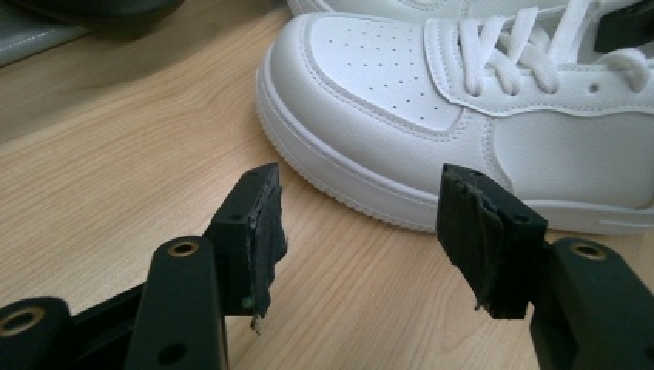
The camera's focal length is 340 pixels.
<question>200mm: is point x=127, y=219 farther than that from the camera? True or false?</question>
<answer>false</answer>
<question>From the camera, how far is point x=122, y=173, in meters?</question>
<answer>Close to 0.157m.</answer>
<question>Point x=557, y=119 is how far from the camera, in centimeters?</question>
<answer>Around 15.6cm.</answer>
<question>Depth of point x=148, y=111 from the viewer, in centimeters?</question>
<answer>Approximately 17.4cm.</answer>
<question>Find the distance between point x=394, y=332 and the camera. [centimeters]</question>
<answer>16.0cm.</answer>
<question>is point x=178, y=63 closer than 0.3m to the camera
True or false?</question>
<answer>true</answer>
